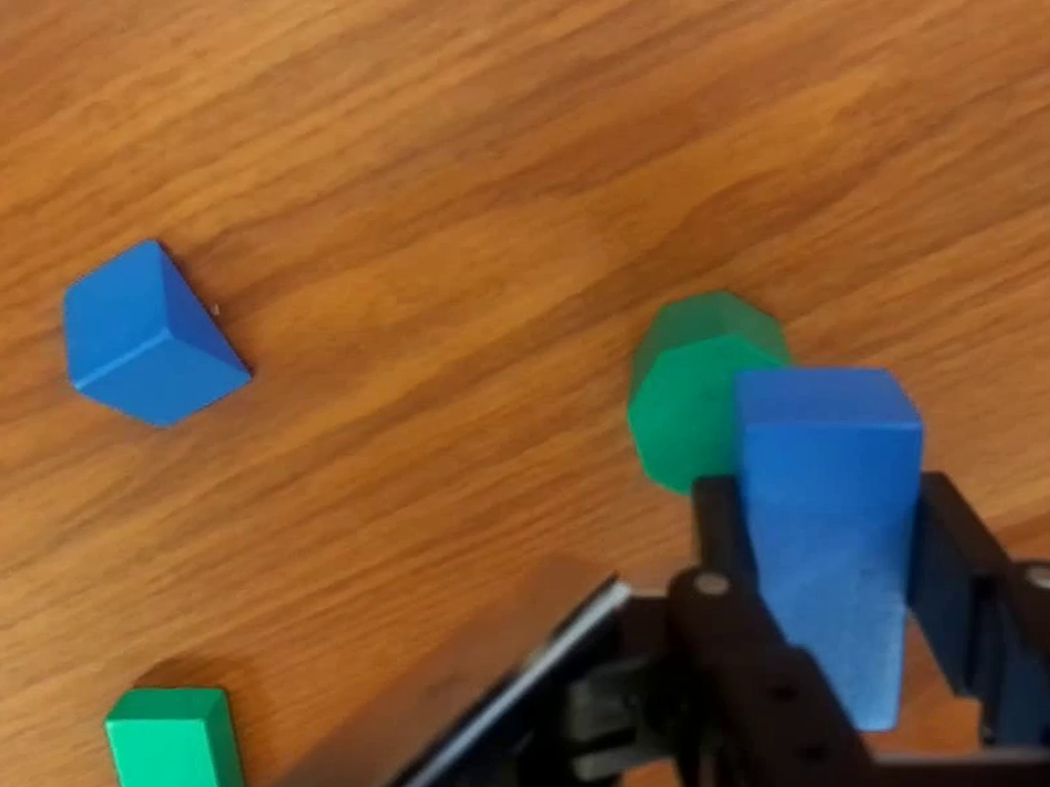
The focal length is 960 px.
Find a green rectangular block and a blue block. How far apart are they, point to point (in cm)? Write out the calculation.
Green rectangular block: pixel (171, 723), depth ≈ 26.9 cm
Blue block: pixel (153, 361), depth ≈ 22.5 cm
Difference in the image plane ≈ 9.9 cm
Depth difference = 26.9 - 22.5 = 4.4 cm
Distance = √(difference in the image plane² + depth difference²) = √(9.9² + 4.4²) = 10.8 cm
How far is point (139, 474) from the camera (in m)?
0.258
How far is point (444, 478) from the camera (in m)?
0.257
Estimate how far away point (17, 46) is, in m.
0.217
